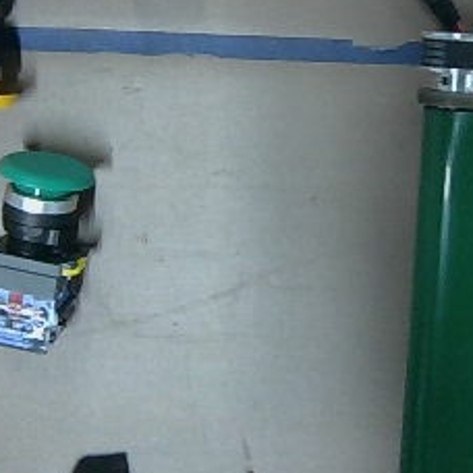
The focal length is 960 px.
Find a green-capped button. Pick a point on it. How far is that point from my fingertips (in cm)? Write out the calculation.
Where the fingertips would meet: at (416, 471), depth ≈ 16.0 cm
Green-capped button: at (42, 175), depth ≈ 38.8 cm
Forward = object depth - fingertip depth = 38.8 - 16.0 = 22.8 cm
Right of the fingertips ≈ -13.3 cm
Down from the fingertips ≈ -3.8 cm
Total distance = sqrt(forward^2 + right^2 + down^2) = sqrt(22.8^2 + (-13.3)^2 + (-3.8)^2) = 26.7 cm
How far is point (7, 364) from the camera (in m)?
0.429
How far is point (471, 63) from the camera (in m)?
0.340
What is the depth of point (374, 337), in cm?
42.7
